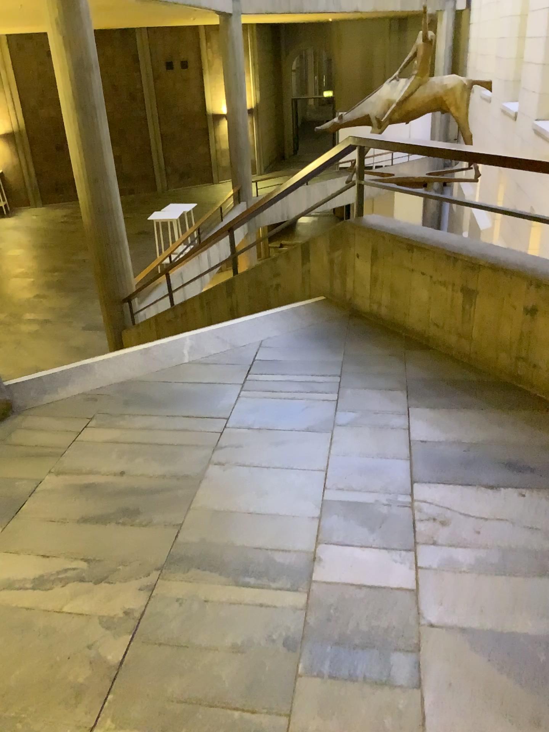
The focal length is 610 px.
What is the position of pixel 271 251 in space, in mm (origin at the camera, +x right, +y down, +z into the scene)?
(-12, -764, 4371)

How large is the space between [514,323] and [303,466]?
1138mm

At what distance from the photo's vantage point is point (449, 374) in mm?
2830

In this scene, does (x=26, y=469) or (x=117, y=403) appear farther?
(x=117, y=403)

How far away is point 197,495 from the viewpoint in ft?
7.09

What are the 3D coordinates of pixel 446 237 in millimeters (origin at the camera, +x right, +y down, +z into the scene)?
(842, -588, 2965)

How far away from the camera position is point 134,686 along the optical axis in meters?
1.51

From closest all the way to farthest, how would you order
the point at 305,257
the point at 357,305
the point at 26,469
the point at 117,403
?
the point at 26,469
the point at 117,403
the point at 357,305
the point at 305,257

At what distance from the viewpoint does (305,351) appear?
315 centimetres

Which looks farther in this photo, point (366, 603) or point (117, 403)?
point (117, 403)

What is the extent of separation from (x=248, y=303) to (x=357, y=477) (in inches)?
107

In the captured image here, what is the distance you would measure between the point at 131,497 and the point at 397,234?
6.28ft

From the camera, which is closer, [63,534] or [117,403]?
[63,534]

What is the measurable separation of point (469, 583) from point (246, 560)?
66 centimetres

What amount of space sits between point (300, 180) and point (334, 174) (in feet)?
1.29

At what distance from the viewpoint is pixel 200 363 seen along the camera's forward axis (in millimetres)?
3109

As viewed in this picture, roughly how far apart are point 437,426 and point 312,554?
862 millimetres

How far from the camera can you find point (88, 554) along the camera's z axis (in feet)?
6.30

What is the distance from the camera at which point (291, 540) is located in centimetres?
193

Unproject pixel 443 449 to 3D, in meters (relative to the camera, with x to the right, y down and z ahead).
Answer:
(0.65, 0.35, 2.31)

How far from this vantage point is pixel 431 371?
9.39ft

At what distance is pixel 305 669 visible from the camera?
1523 millimetres

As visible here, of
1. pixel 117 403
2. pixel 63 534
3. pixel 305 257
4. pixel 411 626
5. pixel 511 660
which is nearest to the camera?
pixel 511 660
